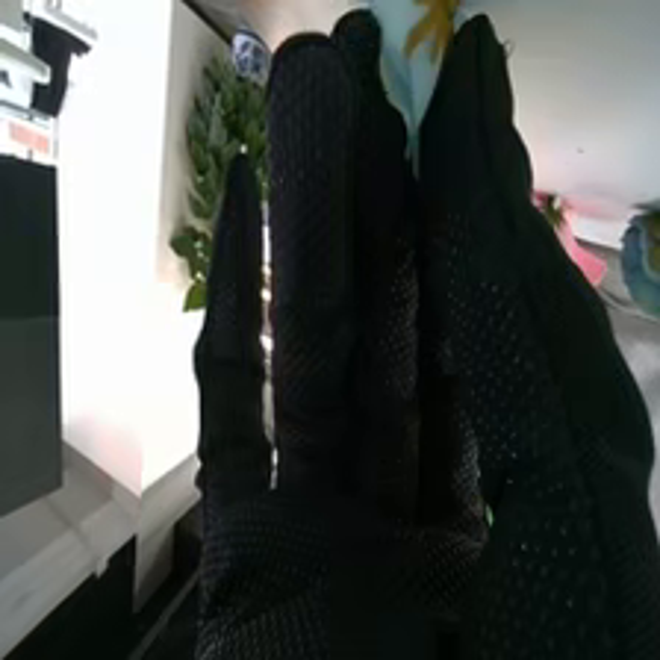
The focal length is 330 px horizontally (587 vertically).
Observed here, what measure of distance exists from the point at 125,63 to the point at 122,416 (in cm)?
130.5

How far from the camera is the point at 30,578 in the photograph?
6.629ft

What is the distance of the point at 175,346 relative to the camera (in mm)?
2387

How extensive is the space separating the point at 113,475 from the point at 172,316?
2.619 ft

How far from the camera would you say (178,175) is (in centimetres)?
214.9

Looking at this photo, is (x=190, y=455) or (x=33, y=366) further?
(x=190, y=455)

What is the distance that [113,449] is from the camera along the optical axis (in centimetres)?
234.9

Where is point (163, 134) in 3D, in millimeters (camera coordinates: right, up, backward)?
(-1040, 668, -2028)

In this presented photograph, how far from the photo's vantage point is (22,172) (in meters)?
0.56

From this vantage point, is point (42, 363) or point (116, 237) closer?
point (42, 363)

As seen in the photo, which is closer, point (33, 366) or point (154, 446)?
point (33, 366)

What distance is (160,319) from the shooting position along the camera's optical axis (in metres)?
2.25

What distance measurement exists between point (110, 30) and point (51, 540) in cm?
189.5

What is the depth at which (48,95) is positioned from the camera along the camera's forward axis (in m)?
2.08

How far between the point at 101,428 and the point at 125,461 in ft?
0.70

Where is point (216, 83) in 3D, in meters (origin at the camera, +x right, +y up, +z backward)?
(-0.755, 0.888, -2.145)

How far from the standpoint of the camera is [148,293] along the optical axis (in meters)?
2.16

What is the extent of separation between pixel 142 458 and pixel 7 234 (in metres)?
2.05

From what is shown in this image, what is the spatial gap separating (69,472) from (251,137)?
6.649 feet

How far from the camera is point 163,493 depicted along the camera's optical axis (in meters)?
2.56

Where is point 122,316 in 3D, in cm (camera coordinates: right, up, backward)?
(-140.6, 4.1, -220.4)
